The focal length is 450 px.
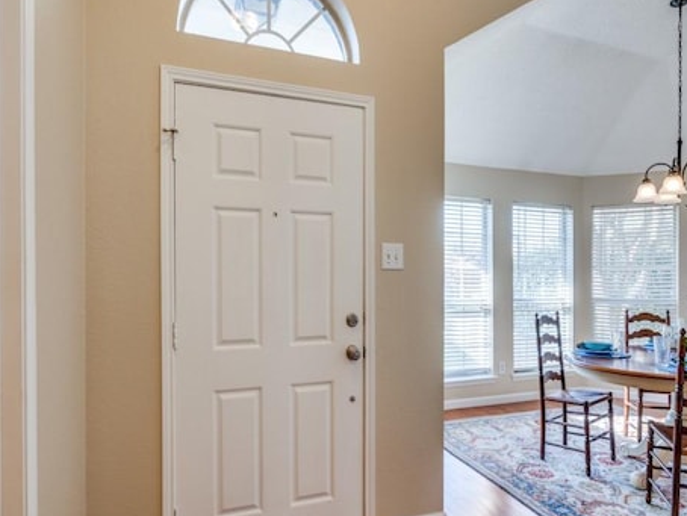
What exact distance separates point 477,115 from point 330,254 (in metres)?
2.62

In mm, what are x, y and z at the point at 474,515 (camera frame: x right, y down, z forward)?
(699, 1370, 2292)

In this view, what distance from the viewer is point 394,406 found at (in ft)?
6.84

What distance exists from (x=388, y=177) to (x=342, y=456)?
130 centimetres

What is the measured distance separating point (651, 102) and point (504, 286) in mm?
2025

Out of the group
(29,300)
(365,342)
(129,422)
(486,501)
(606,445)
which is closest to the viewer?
(29,300)

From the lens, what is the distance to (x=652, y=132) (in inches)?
164

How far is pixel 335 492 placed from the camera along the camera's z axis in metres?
1.99

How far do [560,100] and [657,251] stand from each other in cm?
185

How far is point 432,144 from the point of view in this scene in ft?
7.22

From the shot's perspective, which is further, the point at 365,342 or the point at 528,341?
the point at 528,341

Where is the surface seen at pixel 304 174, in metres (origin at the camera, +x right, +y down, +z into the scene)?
(-0.17, -0.36, 2.01)

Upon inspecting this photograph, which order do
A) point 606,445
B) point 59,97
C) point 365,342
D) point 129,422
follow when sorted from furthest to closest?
point 606,445
point 365,342
point 129,422
point 59,97

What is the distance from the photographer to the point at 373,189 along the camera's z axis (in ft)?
6.85

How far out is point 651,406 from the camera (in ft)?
10.6

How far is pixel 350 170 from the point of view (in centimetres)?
207

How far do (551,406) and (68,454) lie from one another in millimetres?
4127

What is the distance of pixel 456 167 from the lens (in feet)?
14.3

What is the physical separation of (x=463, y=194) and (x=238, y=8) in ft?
9.27

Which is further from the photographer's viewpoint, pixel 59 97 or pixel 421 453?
pixel 421 453

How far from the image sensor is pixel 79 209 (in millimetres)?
1657

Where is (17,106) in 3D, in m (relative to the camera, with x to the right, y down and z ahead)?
(-0.81, -0.37, 1.18)
